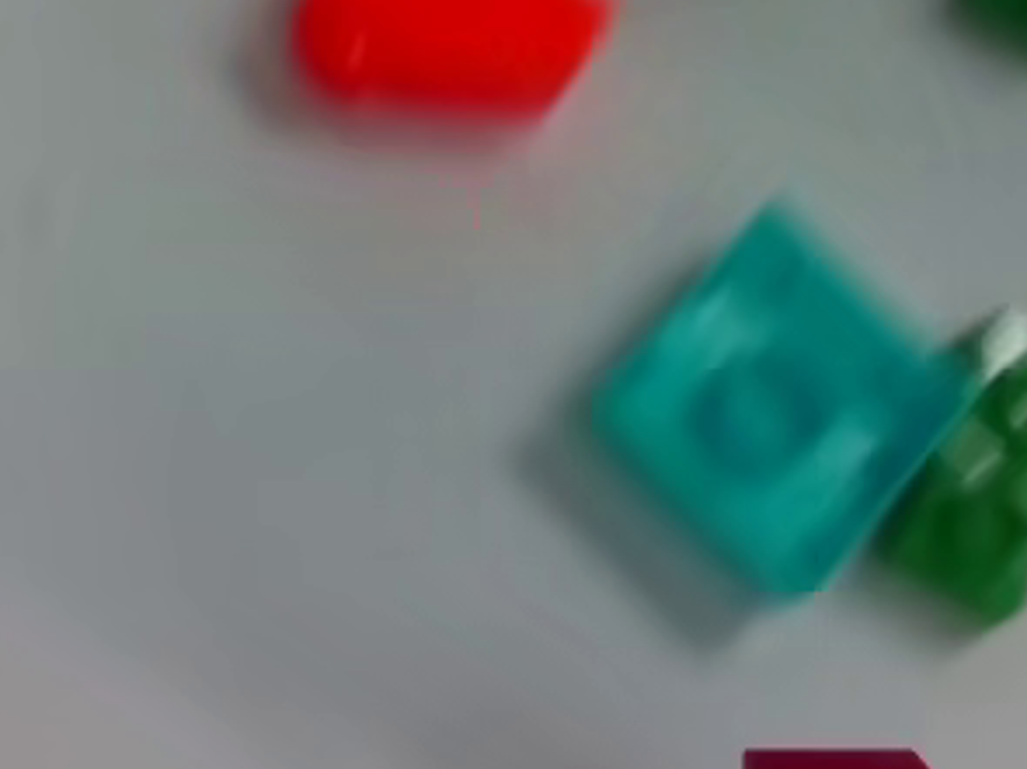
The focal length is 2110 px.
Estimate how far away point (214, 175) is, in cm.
24.4
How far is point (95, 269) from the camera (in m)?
0.237
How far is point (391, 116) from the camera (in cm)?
25.1
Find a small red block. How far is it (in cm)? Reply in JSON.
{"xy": [443, 5], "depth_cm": 24.1}
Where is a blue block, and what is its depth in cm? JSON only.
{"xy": [774, 405], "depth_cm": 23.9}
